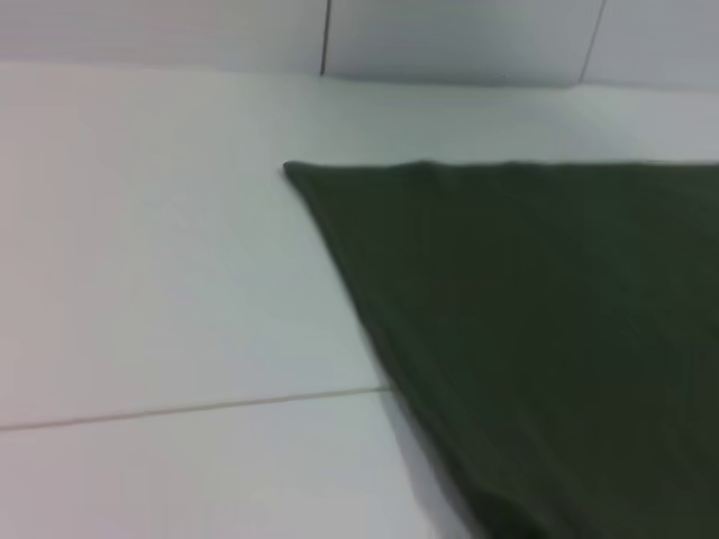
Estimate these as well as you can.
Between the point at (383, 355) and the point at (202, 119), the more distant from the lens is the point at (202, 119).
A string stretched from the point at (202, 119) to the point at (601, 250) would measure 39.8 centimetres.
The distance between the camera and the point at (183, 64) comes out to 79.9 centimetres.
The point at (36, 343) sits 38.1 centimetres from the camera.
The distance between the camera and the point at (601, 250) comes out to 54.9 centimetres.
